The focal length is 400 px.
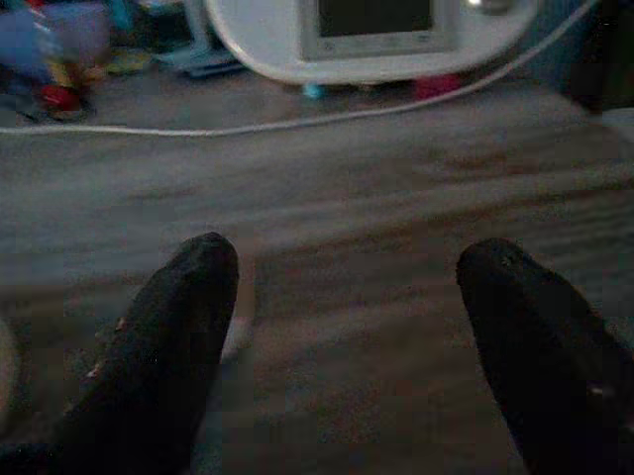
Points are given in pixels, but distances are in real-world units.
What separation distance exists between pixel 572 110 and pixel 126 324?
304mm

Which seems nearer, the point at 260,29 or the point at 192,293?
the point at 192,293

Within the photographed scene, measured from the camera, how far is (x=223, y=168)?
0.25 metres

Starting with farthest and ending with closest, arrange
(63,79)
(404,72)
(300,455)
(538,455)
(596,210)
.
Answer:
(63,79) > (404,72) > (596,210) > (300,455) > (538,455)

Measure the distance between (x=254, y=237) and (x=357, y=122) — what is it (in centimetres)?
14.0

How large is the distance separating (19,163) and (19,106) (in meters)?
0.15

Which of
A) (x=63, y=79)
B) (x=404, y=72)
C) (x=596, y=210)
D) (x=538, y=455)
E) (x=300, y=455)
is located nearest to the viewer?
(x=538, y=455)

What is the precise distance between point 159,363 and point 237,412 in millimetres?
68

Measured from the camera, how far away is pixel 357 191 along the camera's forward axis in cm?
21.4

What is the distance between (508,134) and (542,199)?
75 mm

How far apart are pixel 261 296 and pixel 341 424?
5.9cm

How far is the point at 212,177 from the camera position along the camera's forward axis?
0.24 meters

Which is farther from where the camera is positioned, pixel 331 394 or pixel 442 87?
pixel 442 87

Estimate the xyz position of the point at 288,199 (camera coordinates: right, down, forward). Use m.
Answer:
(-0.015, -0.017, 0.213)

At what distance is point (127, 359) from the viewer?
0.06 m

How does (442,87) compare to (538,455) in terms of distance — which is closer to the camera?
(538,455)

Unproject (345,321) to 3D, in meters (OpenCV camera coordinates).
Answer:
(0.010, 0.032, 0.145)

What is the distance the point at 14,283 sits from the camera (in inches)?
6.96

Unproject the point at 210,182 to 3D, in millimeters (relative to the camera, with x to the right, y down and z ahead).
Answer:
(-63, -29, 236)

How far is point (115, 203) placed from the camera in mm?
227

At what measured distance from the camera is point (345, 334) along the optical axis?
0.459 ft

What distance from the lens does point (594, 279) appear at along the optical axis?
0.15 meters

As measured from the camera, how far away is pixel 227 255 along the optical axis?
0.312 ft
